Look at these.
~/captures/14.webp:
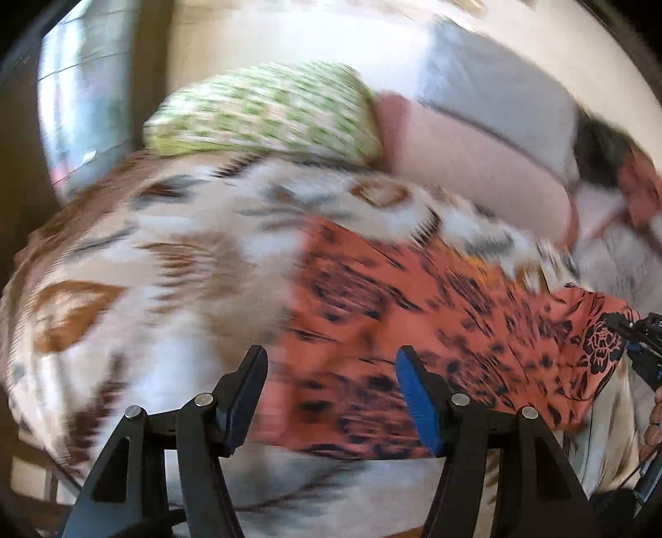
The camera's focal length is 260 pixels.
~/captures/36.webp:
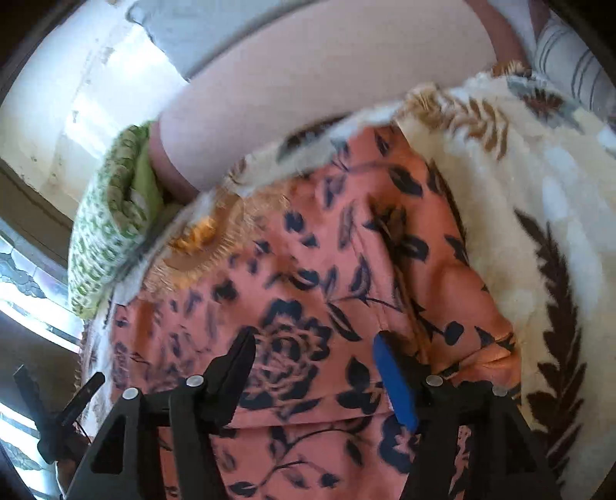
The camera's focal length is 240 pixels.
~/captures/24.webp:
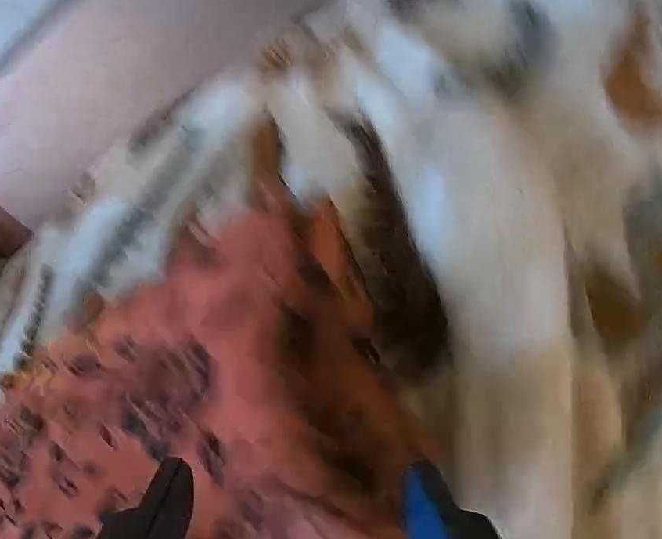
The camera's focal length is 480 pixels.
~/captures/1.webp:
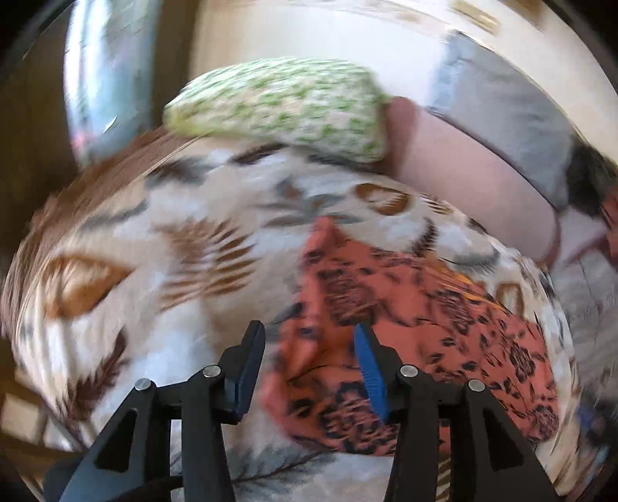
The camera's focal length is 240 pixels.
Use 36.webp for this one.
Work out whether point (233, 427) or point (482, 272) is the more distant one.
Point (233, 427)
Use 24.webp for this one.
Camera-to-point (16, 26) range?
About 0.551 m
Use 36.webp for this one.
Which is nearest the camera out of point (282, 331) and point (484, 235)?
Point (484, 235)
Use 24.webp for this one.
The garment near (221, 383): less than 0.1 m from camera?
No
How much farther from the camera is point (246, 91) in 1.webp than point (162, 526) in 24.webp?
0.304 m
